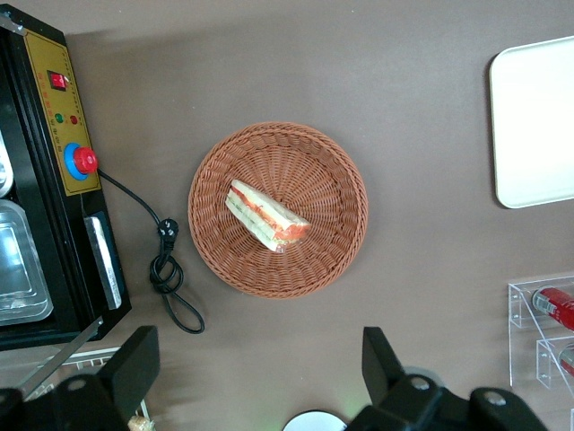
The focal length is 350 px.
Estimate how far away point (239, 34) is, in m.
0.56
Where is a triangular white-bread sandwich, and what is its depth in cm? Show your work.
Position in the image: (273, 224)
Edge pixels: (253, 234), (274, 201)
Size in the image = √((274 − 253)² + (234 − 201)²) = 39 px
True size ≈ 5.8 cm
Distance from the camera = focal length × true size ÷ size in the image = 350 × 5.8 ÷ 39 = 52.1 cm
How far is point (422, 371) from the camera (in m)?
0.69
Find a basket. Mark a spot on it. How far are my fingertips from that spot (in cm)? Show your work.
Where the fingertips would meet: pixel (263, 331), depth ≈ 16.3 cm
Basket: pixel (288, 161), depth ≈ 58.6 cm
Forward = object depth − fingertip depth = 58.6 − 16.3 = 42.3 cm
Right of the fingertips ≈ 1.0 cm
Down from the fingertips ≈ -15.2 cm
Straight-line distance = √(forward² + right² + down²) = √(42.3² + 1.0² + (-15.2)²) = 45.0 cm
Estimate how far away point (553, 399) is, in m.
0.70
